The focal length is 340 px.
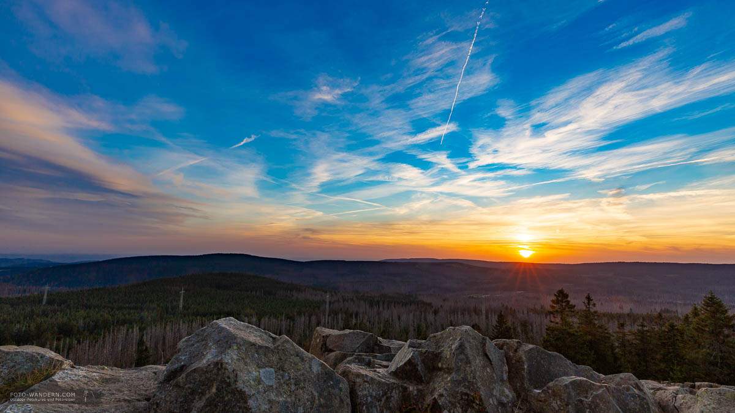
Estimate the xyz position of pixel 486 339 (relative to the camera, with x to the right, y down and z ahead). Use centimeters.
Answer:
(485, 544, 1381)

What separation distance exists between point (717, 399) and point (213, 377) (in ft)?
59.6

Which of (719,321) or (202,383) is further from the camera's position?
(719,321)

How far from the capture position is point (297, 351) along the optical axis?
37.1 feet

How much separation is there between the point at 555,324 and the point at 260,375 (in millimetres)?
70189

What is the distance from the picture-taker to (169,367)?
10.4 meters

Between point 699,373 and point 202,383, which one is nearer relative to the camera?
point 202,383

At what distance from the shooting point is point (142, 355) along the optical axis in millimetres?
63156

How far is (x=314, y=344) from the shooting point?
86.8ft

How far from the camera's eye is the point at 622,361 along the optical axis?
55.1 m

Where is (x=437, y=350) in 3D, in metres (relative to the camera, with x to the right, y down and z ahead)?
(2.72, 5.65, 13.21)

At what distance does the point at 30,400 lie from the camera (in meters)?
9.08

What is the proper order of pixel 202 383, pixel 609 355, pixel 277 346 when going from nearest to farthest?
pixel 202 383 → pixel 277 346 → pixel 609 355

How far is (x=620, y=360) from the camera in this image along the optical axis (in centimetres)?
5541

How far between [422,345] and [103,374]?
1223 centimetres

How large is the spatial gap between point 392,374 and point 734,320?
5663cm

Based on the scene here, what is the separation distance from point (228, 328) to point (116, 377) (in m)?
5.38

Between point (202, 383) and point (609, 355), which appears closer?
point (202, 383)

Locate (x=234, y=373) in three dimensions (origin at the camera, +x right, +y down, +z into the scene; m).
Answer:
(-3.72, 4.67, 9.42)

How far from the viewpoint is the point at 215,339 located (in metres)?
10.6

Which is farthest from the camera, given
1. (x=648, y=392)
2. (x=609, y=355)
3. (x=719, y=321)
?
(x=609, y=355)

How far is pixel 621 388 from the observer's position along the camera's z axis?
44.2 ft

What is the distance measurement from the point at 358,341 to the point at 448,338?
11.2 meters
